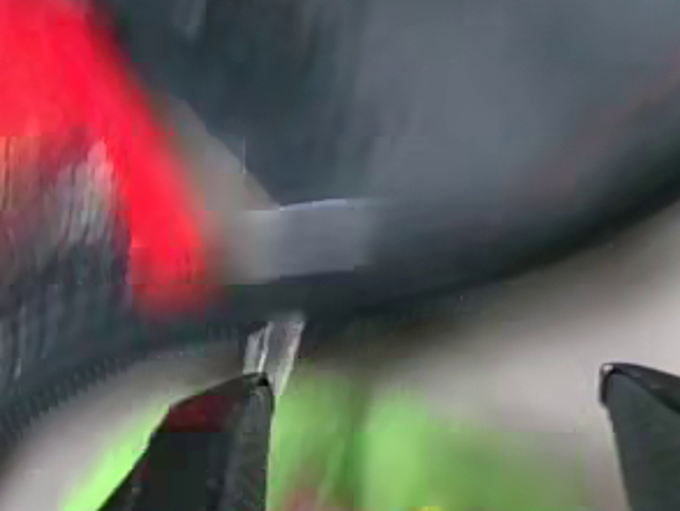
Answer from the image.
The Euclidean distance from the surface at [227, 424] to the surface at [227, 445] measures 0.4 centimeters.
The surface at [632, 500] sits 9.9 centimeters from the camera.
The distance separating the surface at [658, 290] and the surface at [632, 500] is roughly 5.9 centimeters.
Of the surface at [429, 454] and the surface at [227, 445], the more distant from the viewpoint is the surface at [429, 454].
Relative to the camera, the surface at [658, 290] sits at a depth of 15.0 centimeters.
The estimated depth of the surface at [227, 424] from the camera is 8.2 centimeters.
